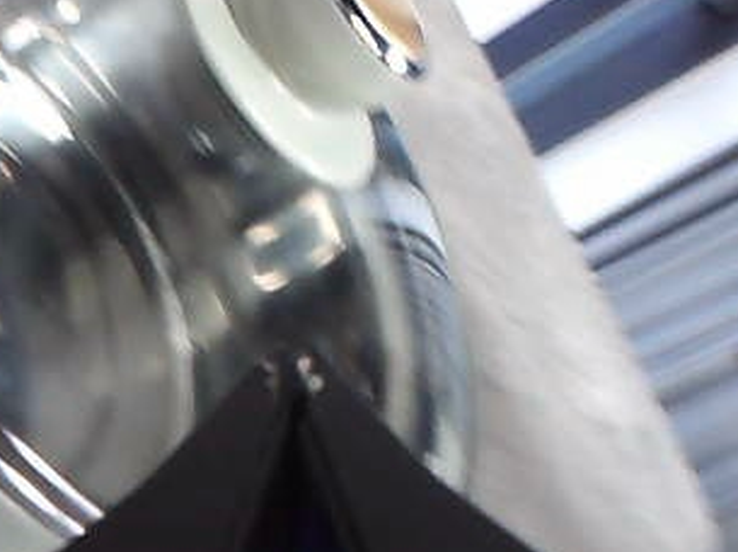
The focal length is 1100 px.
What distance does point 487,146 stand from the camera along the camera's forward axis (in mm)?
987

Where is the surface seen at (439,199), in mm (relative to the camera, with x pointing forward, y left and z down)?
(812, -52, -56)

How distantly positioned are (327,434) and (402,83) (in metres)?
0.141

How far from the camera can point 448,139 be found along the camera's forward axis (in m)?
0.897

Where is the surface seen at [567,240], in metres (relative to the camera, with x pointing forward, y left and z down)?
(1.053, -0.186, -0.034)

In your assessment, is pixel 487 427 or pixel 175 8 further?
pixel 487 427

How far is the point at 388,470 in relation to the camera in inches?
3.93

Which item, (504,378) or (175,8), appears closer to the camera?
(175,8)

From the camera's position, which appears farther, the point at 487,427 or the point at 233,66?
the point at 487,427

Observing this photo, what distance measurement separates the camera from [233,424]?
109 millimetres

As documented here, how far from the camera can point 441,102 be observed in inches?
36.71

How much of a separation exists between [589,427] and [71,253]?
57.9cm

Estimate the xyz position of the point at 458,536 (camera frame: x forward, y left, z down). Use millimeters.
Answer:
(89, -7, 20)

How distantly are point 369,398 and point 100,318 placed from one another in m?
0.091

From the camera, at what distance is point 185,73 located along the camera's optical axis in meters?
0.233

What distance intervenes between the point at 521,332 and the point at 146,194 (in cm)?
52.2

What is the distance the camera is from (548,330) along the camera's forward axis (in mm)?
873

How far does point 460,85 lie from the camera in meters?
1.011

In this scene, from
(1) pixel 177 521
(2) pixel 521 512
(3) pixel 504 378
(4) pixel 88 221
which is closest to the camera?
(1) pixel 177 521

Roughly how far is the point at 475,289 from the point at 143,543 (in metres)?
0.705

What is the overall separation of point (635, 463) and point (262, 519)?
0.834 meters

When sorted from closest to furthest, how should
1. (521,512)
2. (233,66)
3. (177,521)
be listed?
(177,521)
(233,66)
(521,512)

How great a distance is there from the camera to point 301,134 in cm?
23.3
